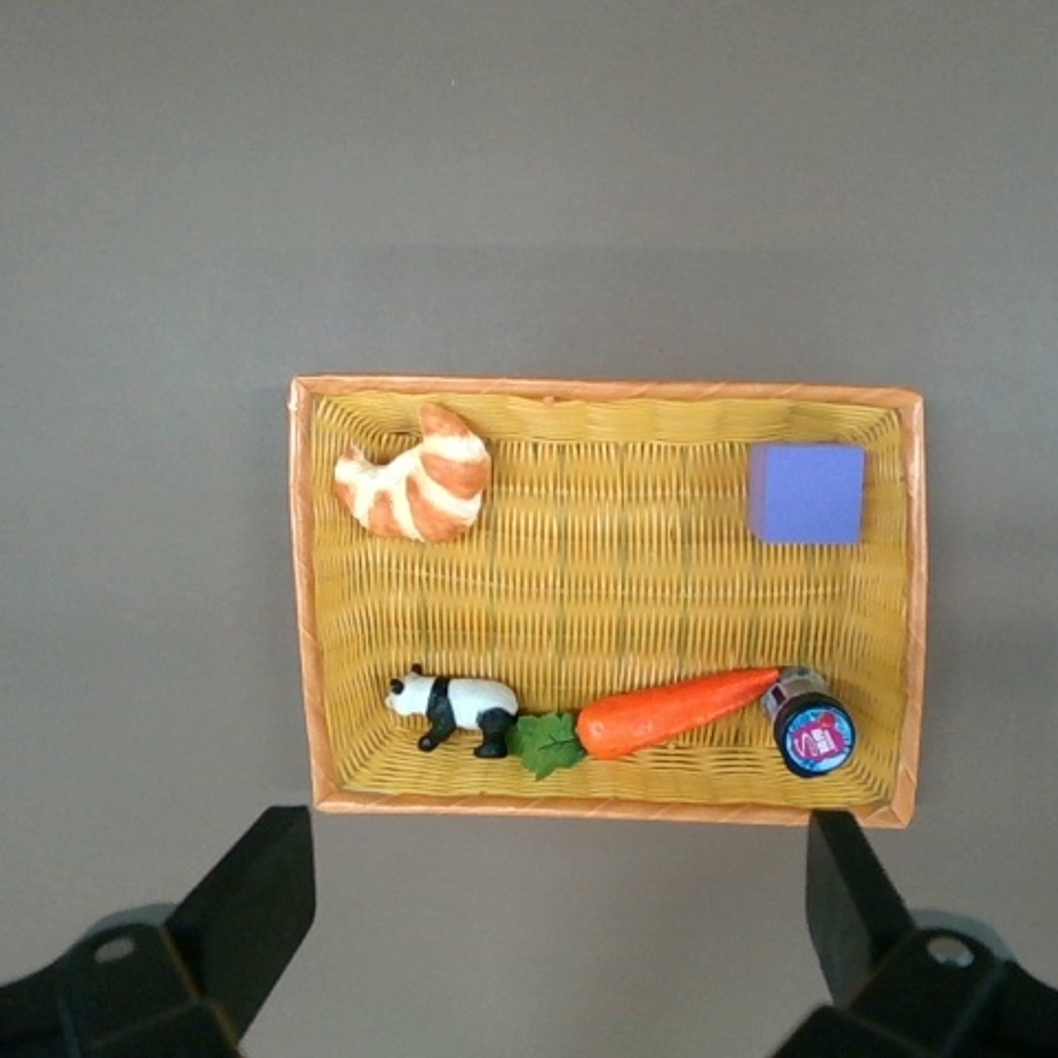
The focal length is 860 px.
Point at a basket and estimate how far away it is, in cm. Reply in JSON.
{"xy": [609, 574], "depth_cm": 60.1}
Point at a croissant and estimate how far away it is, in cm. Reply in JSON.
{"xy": [426, 494], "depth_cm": 54.8}
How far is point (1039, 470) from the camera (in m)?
0.594
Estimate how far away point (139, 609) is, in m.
0.611
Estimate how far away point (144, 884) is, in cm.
63.4
